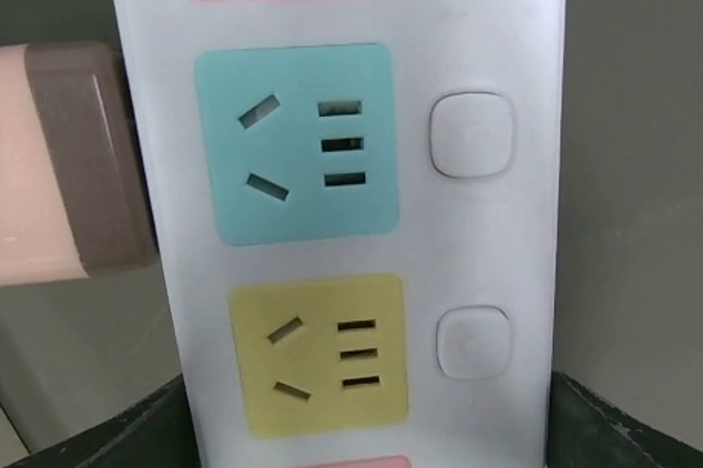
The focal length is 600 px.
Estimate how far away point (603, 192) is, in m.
0.145
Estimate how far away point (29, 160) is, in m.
0.106
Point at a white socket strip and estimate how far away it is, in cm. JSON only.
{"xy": [467, 13], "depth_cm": 10.6}
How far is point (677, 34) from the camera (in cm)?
13.1
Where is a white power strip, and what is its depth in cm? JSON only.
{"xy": [349, 88], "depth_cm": 10.7}
